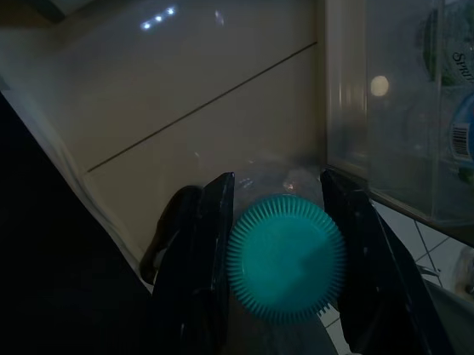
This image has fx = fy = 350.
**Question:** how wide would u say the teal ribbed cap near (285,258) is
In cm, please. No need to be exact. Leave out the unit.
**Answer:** 3

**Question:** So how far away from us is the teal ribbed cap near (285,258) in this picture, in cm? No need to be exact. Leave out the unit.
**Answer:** 8

